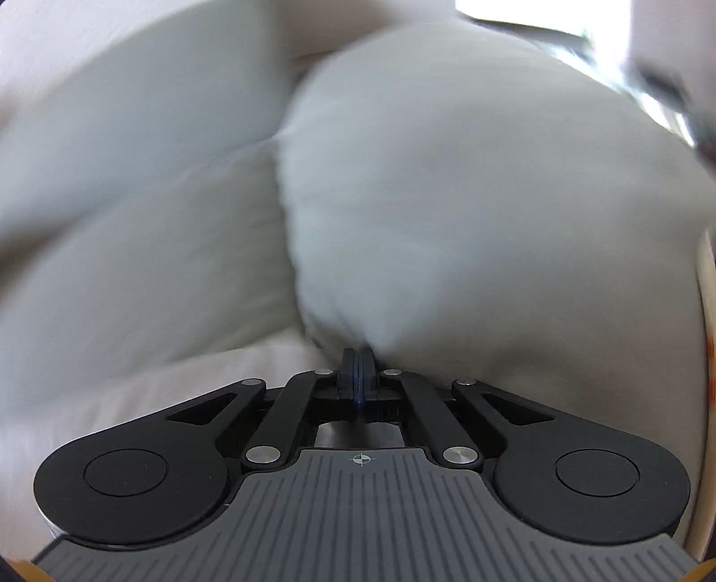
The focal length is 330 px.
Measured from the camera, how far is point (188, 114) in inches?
13.72

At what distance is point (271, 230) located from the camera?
25.0 cm

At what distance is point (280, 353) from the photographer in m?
0.167

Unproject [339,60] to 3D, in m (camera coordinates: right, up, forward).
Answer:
(-0.035, 0.291, 0.355)

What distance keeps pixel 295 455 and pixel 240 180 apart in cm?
31.1

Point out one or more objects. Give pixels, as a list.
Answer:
- pale garment (470, 201)

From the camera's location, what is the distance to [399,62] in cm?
25.9

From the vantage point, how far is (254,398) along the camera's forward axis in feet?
0.264

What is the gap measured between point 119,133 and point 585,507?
549mm

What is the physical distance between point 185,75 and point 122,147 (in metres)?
0.133

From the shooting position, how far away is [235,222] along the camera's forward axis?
0.262 meters

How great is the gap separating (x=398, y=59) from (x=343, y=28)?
289 mm

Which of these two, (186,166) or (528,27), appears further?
(528,27)

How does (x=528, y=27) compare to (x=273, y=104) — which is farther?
(x=528, y=27)

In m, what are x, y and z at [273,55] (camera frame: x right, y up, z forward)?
(-0.119, 0.297, 0.338)

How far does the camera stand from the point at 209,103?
349 millimetres

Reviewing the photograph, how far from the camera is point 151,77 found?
0.314 m

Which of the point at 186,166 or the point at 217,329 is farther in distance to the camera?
the point at 186,166
